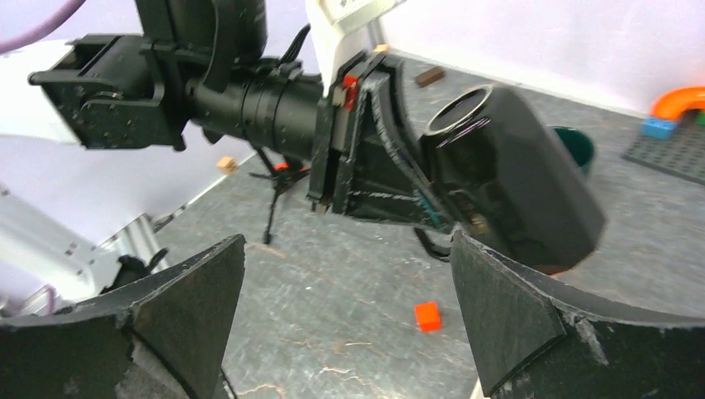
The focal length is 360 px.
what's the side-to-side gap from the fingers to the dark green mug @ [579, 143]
29.9 cm right
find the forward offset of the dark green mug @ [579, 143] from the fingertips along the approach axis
Approximately 27.0 cm
